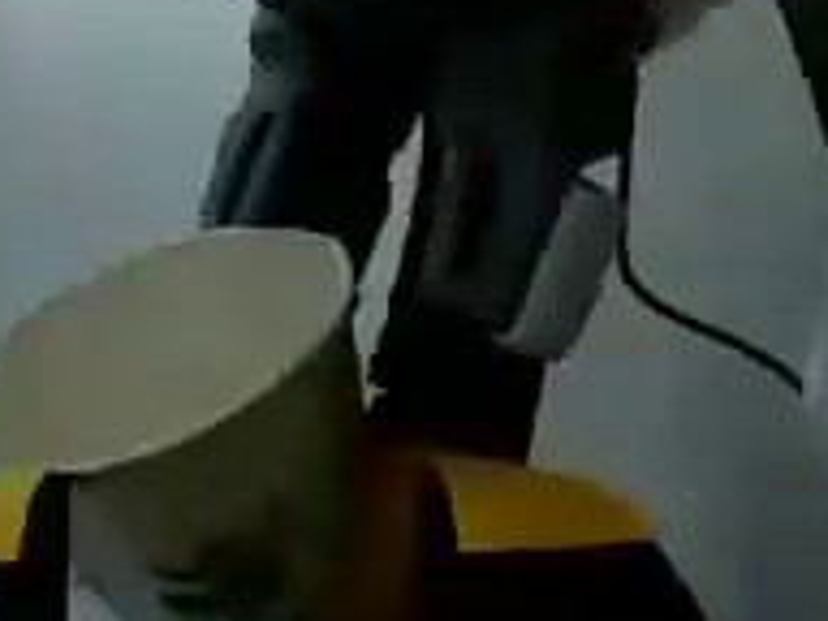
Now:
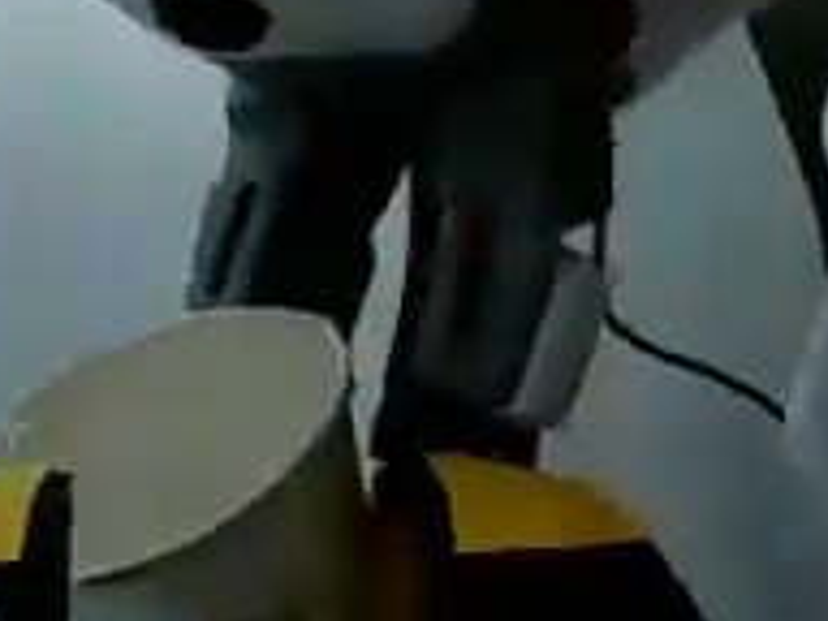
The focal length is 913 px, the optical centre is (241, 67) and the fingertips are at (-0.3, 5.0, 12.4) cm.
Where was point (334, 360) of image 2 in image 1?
[338, 274]
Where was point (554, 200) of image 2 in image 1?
[559, 154]
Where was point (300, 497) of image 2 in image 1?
[295, 415]
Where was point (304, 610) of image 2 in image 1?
[291, 538]
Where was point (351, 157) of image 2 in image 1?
[359, 92]
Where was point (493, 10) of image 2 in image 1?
out of view
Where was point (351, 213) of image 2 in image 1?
[363, 156]
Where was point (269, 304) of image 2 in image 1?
[278, 225]
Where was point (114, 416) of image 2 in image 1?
[114, 327]
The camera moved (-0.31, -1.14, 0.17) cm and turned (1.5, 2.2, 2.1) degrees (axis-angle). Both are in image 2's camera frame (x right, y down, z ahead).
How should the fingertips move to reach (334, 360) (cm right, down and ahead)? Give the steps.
Match in image 1: (338, 274)
Lens distortion: too large to triangulate
Depth ≈ 15.0 cm
Right of the camera ≈ 1.6 cm
Down from the camera ≈ 5.0 cm
From the fingertips = (right, down, depth) − fingertips = (1.6, 5.0, 15.0) − (-0.3, 5.0, 12.4) = (1.9, 0.0, 2.6) cm
If I closed now, would that point be between the fingertips? no
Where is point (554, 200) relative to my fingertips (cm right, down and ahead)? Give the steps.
Match in image 1: (559, 154)
Lens distortion: too large to triangulate
Depth ≈ 15.0 cm
Right of the camera ≈ 5.4 cm
Down from the camera ≈ 2.3 cm
From the fingertips = (right, down, depth) − fingertips = (5.4, 2.3, 15.0) − (-0.3, 5.0, 12.4) = (5.7, -2.7, 2.6) cm
If I closed now, would that point be between the fingertips? no
